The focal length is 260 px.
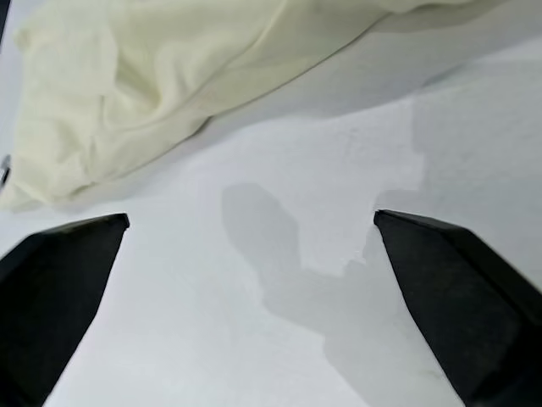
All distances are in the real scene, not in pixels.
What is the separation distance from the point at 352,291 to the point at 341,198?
0.146 ft

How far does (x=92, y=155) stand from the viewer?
0.686ft

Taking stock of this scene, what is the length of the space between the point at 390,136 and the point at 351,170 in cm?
2.3

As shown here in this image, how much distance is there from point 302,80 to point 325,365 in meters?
0.146

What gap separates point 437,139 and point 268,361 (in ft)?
0.446

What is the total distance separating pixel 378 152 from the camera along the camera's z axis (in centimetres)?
12.0

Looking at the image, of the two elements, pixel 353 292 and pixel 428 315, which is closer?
pixel 428 315

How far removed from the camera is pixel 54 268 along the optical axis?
0.213 ft

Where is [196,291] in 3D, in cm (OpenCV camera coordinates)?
(-4.9, 4.9, 16.8)

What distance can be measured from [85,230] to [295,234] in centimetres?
9.2

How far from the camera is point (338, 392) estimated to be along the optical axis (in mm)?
119

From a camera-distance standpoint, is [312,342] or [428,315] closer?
[428,315]

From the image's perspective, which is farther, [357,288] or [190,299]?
[190,299]

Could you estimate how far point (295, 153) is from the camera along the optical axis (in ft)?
0.460

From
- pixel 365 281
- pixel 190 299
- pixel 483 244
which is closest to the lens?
pixel 483 244

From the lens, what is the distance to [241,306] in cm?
15.2

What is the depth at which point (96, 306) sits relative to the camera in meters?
0.082

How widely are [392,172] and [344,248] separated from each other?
0.041m

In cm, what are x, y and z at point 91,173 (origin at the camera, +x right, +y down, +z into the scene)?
(-14.5, -3.4, 20.9)

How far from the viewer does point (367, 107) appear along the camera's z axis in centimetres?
12.3

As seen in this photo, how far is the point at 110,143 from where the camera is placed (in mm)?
198

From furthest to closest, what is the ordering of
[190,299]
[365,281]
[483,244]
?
[190,299]
[365,281]
[483,244]

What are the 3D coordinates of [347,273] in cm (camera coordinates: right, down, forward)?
(3.7, 2.8, 12.3)
